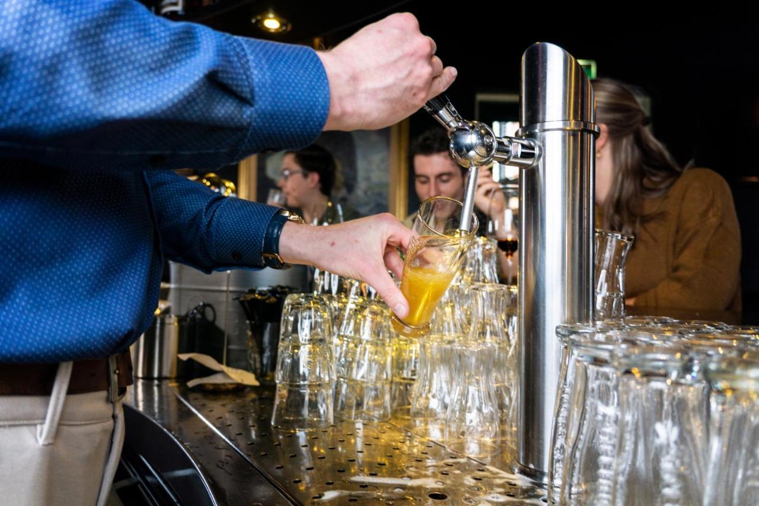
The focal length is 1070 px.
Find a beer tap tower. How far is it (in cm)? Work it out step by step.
Position in the image: (541, 222)
Edges: (537, 45), (547, 477)
Span in pixels = √((547 − 537)² + (477 − 45)²) = 432 px
Physical span ≈ 43.2 cm
Distance from the camera = focal length × physical span / span in pixels = 1070 × 43.2 / 432 = 107.0 cm
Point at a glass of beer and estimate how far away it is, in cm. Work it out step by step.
Position in the image: (431, 260)
Edges: (409, 337), (452, 198)
Span in pixels = √((452 − 409)² + (337 − 198)²) = 145 px
Physical span ≈ 15.1 cm
Distance from the camera = focal length × physical span / span in pixels = 1070 × 15.1 / 145 = 111.4 cm
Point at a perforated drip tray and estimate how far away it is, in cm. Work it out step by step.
Position in the image: (355, 459)
Edges: (176, 392), (544, 501)
Span in pixels = √((544 − 176)² + (501 − 392)²) = 384 px
Physical span ≈ 40.7 cm
Distance from the camera = focal length × physical span / span in pixels = 1070 × 40.7 / 384 = 113.4 cm
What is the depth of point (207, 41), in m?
0.89
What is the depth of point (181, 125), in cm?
88.5
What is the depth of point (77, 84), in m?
0.85
